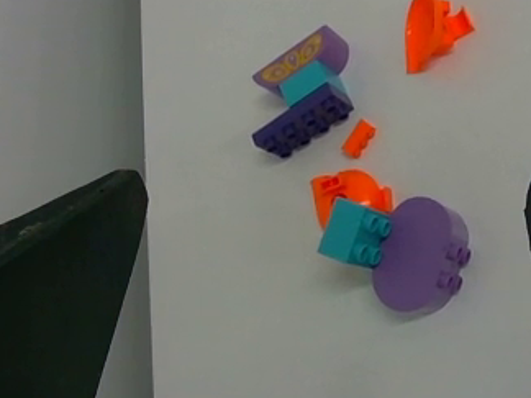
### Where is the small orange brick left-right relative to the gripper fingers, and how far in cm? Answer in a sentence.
The lateral move that lines the hand up with the small orange brick is 0.8cm to the right.

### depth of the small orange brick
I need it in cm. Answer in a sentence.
From the lens, the small orange brick is about 42.0cm away.

